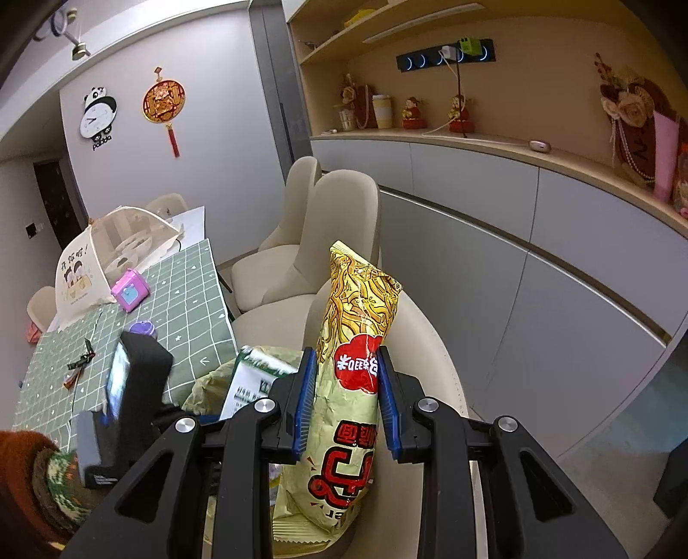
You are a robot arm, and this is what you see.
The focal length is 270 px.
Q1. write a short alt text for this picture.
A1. a gripper holds up a yellow snack packet beside a dining table and some cream chairs.

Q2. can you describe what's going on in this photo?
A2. a black gripper is holding a tall yellow snack packet upright in a dining area. there's a table with a green checked cover on the left, pale padded chairs in the middle and a curved run of light grey cabinets on the right. a clock and a round red ornament hang on the back wall.

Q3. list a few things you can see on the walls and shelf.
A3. panda clock, red hanging ornament, power strip, small red figurines

Q4. What's the z-distance of the green checked cloth seen at (172, 309) from the camera?
A4. 49.7 cm.

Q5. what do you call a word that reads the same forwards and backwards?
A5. it's called a palindrome, like 'level'.

